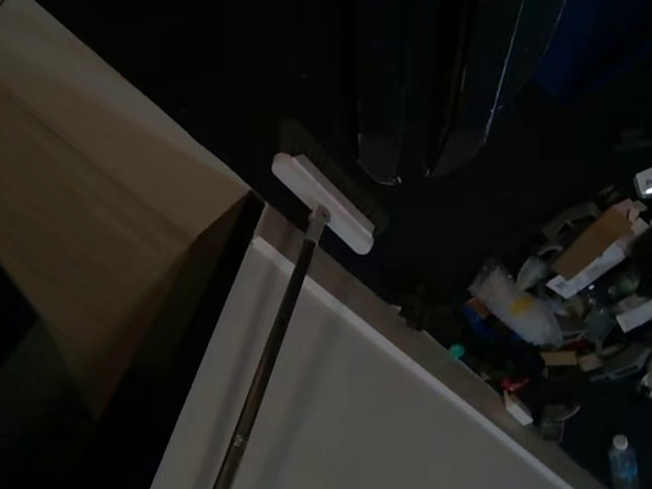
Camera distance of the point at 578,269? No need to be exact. 88 centimeters
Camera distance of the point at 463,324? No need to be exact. 105 centimeters
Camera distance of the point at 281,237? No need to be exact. 93 centimeters
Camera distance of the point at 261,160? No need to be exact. 91 centimeters
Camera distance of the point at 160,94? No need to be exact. 87 centimeters
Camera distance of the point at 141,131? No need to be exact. 92 centimeters
